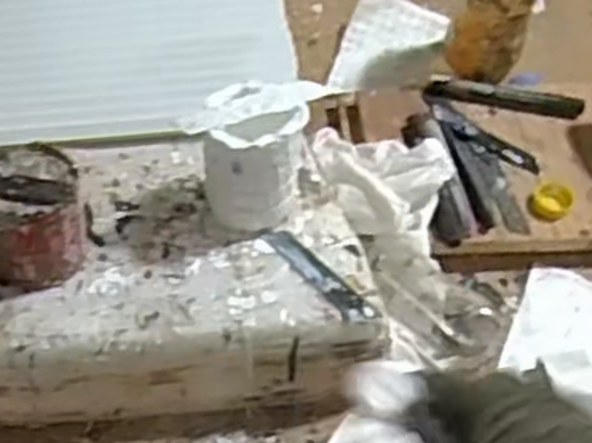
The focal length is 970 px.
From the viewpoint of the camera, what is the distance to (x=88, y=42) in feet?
2.75

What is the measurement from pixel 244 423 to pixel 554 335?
24.8cm

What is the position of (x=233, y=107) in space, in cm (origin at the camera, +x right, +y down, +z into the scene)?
(-4.1, -7.4, 63.4)

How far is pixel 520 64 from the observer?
978 millimetres

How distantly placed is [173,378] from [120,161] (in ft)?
0.57

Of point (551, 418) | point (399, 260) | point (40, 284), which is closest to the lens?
point (551, 418)

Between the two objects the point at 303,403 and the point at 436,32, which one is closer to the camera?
the point at 303,403

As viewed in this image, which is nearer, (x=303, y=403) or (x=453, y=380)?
(x=453, y=380)

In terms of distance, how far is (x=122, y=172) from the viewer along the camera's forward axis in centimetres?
71.3

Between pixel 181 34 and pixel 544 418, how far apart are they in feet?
1.54

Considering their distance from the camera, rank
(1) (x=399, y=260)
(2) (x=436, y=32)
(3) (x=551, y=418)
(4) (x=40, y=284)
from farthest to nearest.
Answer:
1. (2) (x=436, y=32)
2. (1) (x=399, y=260)
3. (4) (x=40, y=284)
4. (3) (x=551, y=418)

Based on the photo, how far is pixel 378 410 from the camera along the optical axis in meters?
0.58

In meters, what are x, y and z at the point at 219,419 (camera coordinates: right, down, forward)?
(-0.054, 0.142, 0.688)

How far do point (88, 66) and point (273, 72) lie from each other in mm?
162

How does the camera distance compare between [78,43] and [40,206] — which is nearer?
[40,206]

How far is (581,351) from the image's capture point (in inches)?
29.19

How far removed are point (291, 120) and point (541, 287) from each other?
0.28 meters

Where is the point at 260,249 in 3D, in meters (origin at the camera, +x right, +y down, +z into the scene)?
(-0.025, 0.019, 0.674)

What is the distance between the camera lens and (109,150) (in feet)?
2.40

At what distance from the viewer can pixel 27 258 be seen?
2.015 feet

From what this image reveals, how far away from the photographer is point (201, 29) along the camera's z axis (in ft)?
2.74

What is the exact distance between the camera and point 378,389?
591 millimetres

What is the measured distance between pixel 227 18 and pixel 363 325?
1.056 feet
